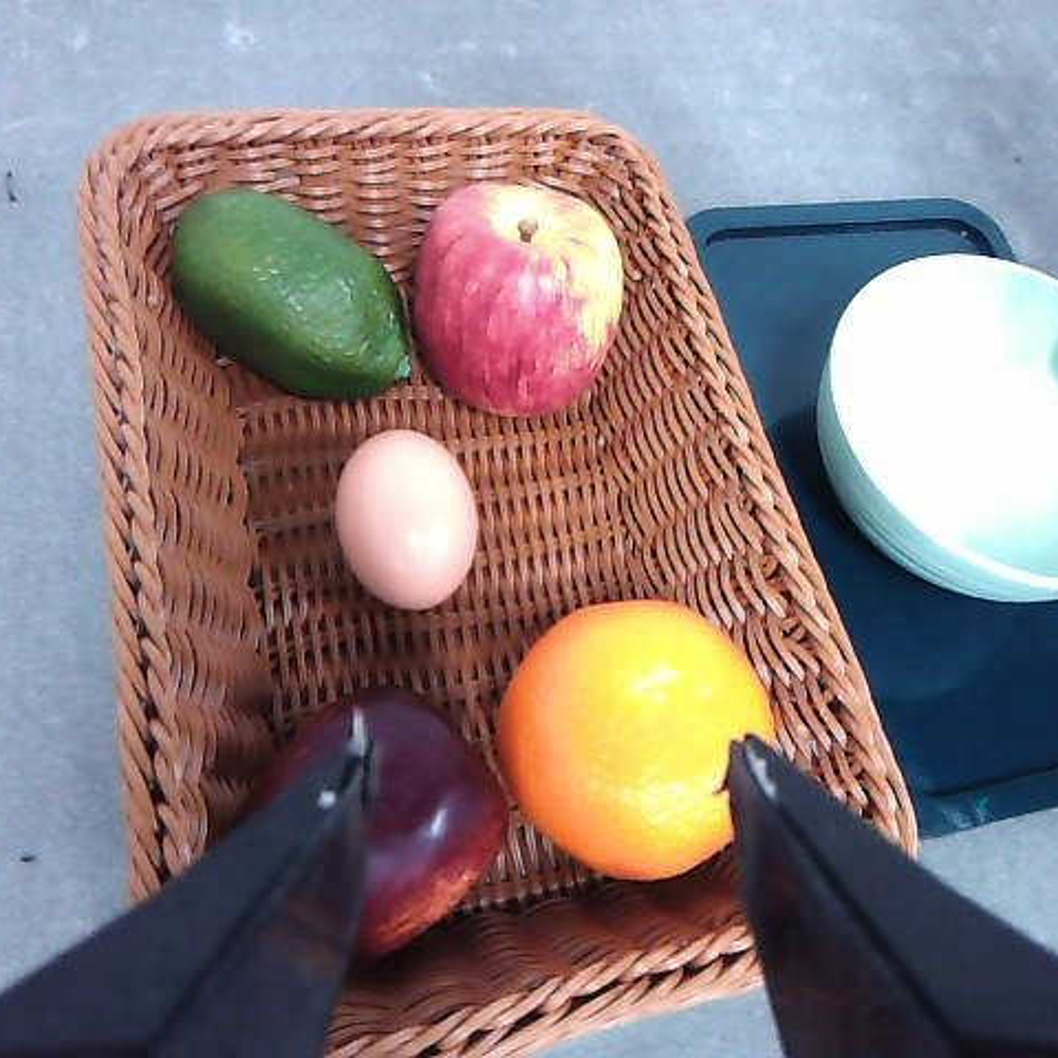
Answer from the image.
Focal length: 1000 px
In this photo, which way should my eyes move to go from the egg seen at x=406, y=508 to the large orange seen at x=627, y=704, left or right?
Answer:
Right.
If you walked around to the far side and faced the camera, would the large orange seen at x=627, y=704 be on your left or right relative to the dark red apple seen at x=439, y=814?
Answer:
Left.
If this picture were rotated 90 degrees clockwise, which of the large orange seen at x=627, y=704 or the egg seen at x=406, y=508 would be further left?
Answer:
The large orange.
